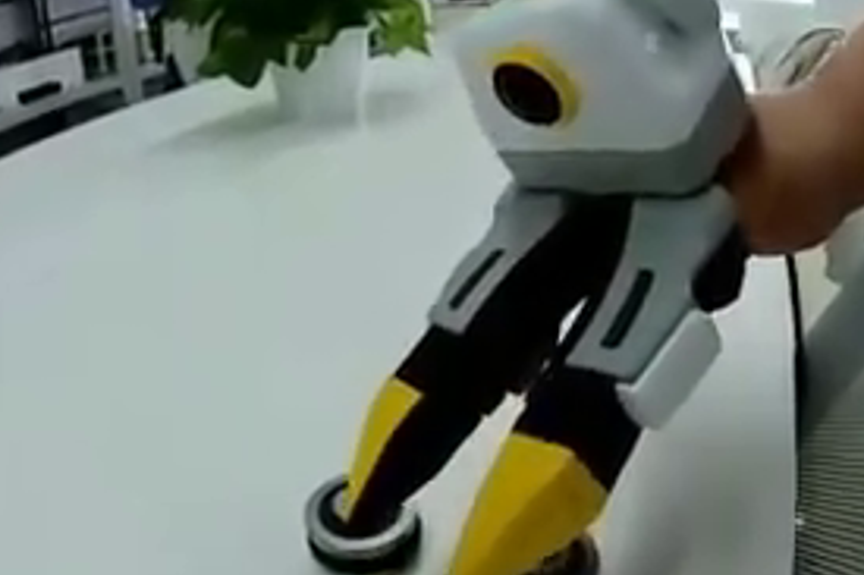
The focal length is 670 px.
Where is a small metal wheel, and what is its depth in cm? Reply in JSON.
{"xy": [362, 557], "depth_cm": 22.9}
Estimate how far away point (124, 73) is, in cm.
228.7
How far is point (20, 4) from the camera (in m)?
2.242
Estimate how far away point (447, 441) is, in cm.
21.5
